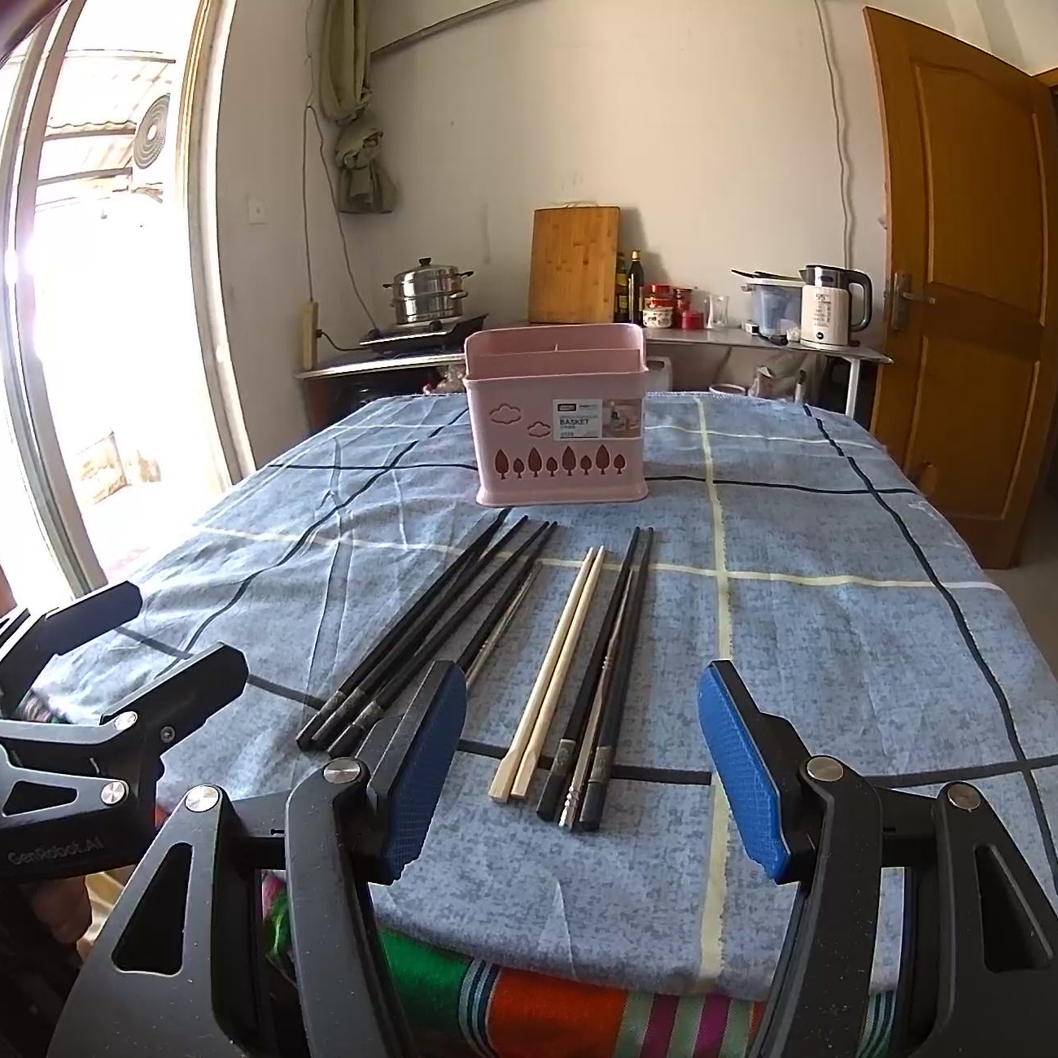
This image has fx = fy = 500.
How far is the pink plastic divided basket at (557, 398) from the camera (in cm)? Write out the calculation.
True size ~ 13.7 cm
Opposite edges: (471, 418), (642, 411)
Apparent size = sqrt((642 - 471)**2 + (418 - 411)**2) = 171 px
Distance from the camera = focal length * true size / apparent size = 500 * 13.7 / 171 = 40.1 cm
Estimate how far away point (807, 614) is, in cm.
27.4
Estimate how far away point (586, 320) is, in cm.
159.3
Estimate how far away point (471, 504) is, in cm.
42.2
